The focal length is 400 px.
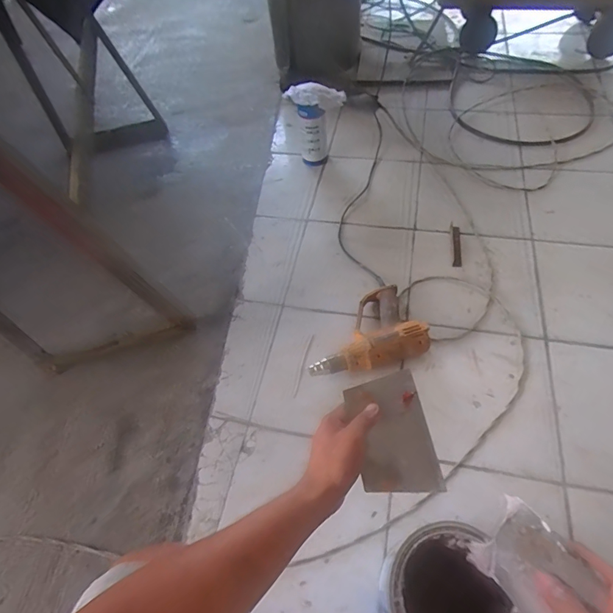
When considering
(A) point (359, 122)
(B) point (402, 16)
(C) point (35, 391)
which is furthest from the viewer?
(B) point (402, 16)

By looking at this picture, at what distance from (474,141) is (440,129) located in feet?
0.44

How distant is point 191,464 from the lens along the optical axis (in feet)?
2.65

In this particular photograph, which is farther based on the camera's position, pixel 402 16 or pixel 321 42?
pixel 402 16

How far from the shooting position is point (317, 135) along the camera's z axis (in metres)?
1.28

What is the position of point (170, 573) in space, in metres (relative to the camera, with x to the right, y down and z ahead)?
(-0.116, 0.228, 0.341)

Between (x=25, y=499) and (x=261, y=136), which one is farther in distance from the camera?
(x=261, y=136)

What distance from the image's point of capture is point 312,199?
1.25 meters

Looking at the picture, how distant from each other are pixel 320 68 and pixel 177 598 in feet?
6.07

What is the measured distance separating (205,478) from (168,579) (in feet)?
1.56

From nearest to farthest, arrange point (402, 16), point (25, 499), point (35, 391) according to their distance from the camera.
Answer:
point (25, 499) → point (35, 391) → point (402, 16)

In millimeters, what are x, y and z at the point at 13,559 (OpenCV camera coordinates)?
(-541, 467, 739)

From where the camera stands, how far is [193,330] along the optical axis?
0.98m

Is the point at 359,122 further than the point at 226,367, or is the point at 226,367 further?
the point at 359,122

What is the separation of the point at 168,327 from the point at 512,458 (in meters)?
0.79

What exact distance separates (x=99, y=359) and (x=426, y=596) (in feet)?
2.73

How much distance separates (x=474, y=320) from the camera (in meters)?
0.94

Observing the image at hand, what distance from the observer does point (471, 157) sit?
130.6cm

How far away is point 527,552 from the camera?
0.38 metres

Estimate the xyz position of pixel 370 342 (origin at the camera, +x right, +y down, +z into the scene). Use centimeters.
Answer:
(13.5, 7.6, 84.8)

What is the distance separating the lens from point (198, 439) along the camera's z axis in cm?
83.1

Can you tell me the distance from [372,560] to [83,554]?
1.717 feet

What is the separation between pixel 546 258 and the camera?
1051 millimetres
